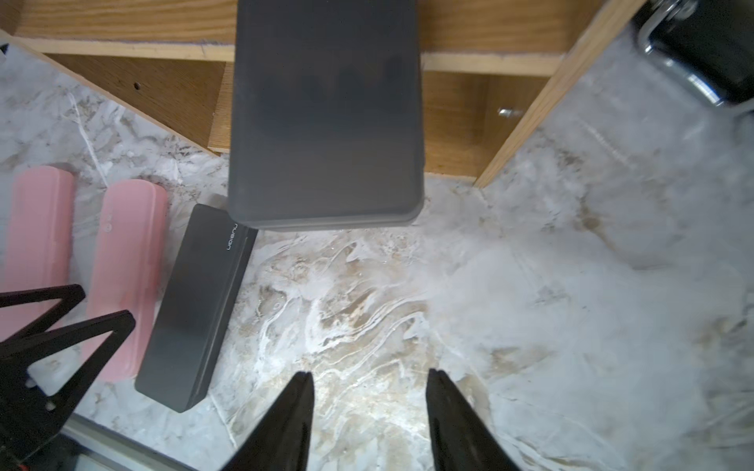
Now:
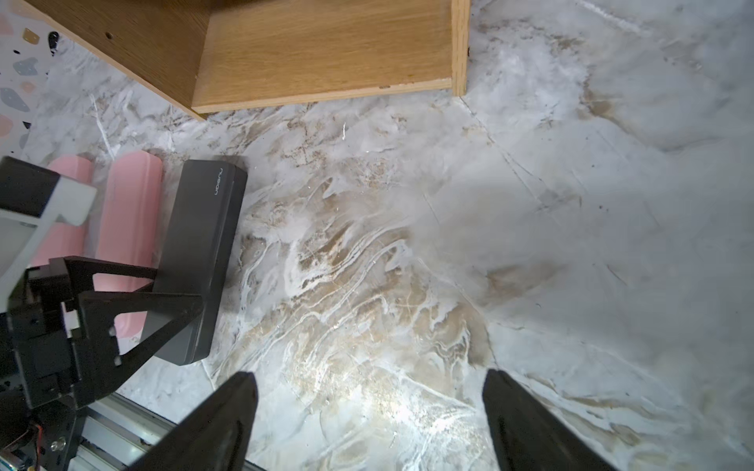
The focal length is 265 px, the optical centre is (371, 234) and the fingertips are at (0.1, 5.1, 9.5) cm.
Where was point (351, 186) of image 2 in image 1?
[375, 254]
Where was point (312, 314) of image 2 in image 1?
[332, 371]
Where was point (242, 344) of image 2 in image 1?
[260, 393]
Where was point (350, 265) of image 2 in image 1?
[371, 329]
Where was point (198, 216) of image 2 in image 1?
[210, 262]
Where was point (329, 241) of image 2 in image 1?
[351, 304]
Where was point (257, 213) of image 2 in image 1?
[277, 266]
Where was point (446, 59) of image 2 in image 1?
[475, 159]
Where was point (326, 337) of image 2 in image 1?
[345, 393]
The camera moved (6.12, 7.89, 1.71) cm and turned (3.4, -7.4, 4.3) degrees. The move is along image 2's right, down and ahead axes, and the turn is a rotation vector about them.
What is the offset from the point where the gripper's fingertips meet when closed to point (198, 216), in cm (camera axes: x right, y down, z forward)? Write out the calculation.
Same point in image 1: (210, 262)
Lens distortion: small
Corrected for the turn = (210, 262) rotated by (-3.4, 7.4, -4.3) degrees = (255, 286)
Disparity in y = 286 - 216 = 70 px
Pixels from centre = 286 - 234 = 52 px
Depth = (focal length × move down - pixels from centre × move ahead) / disparity = (265 × 7.89 - 52 × 1.71) / 70 = (2090.85 - 88.92) / 70 = 2001.93 / 70 = 28.6 cm
Right of the camera = (x - centre x) × depth / focal length = (198 - 371) × 28.6 / 265 = -18.7 cm
Down from the camera = (y - centre y) × depth / focal length = (216 - 234) × 28.6 / 265 = -1.9 cm
Offset = (right, down, depth) - fingertips = (-18.7, -1.9, 28.6) - (0.1, 5.1, 9.5) = (-18.8, -7.0, 19.1) cm
Between the fingers? no
